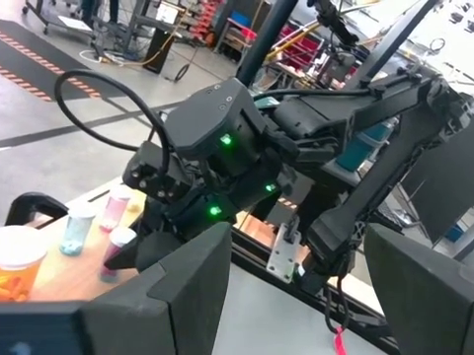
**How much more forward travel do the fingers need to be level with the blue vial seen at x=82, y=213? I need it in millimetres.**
210 mm

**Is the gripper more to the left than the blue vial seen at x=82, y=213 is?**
no

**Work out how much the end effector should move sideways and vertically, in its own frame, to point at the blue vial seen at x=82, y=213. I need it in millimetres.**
left: 212 mm / down: 94 mm

